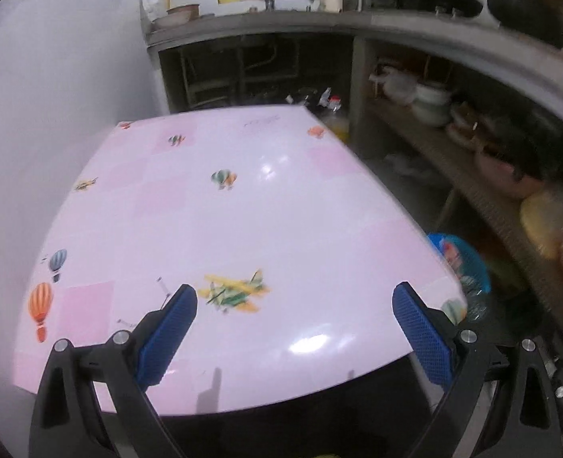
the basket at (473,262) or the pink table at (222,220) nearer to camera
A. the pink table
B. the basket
A
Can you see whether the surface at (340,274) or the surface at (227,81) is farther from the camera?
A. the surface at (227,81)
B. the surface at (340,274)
A
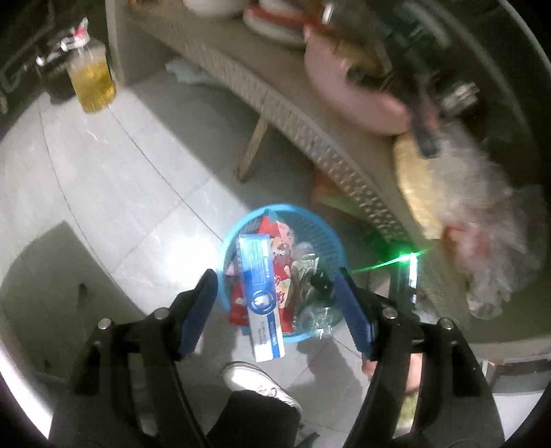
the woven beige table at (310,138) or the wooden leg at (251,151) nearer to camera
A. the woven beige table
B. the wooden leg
A
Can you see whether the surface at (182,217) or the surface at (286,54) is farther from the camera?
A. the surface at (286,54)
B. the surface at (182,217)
B
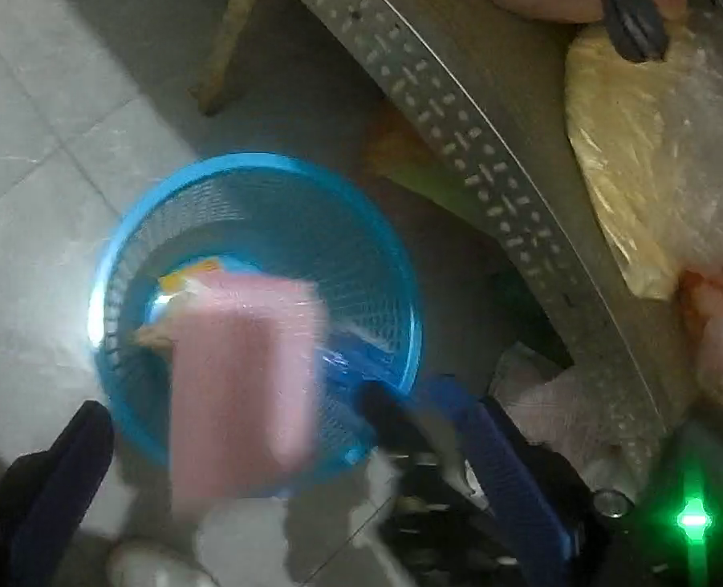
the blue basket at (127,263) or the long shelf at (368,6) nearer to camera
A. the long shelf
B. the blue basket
A
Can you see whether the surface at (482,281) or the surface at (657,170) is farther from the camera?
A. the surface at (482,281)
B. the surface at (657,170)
A
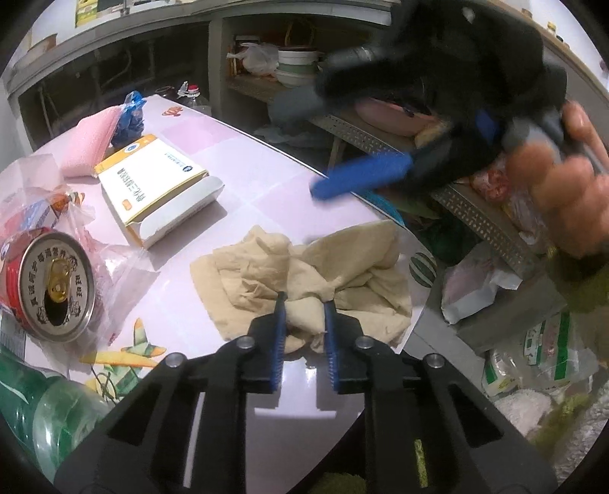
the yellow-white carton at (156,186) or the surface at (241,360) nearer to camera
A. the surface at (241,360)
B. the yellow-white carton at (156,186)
A
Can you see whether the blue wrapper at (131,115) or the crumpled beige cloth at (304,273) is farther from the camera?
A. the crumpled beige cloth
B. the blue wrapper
B
